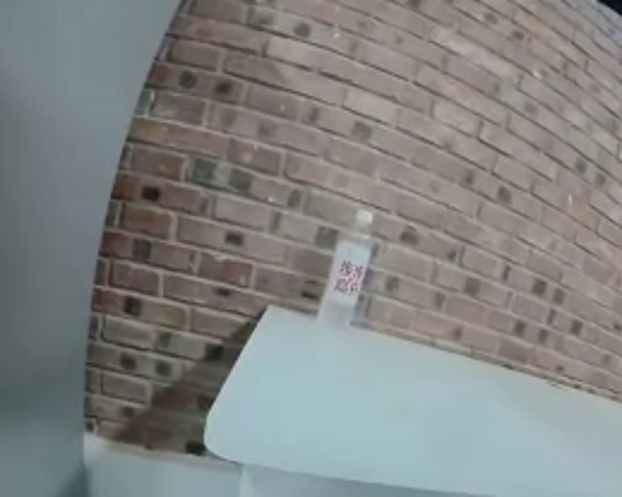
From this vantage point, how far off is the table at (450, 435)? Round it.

~0.26 metres

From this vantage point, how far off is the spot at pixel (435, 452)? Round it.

~0.22 metres

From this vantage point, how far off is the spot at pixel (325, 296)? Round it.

~0.68 metres

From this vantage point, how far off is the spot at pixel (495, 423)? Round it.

~0.33 metres

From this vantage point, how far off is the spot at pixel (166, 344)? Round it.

~0.74 metres

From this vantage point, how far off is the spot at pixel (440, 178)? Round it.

~0.81 metres

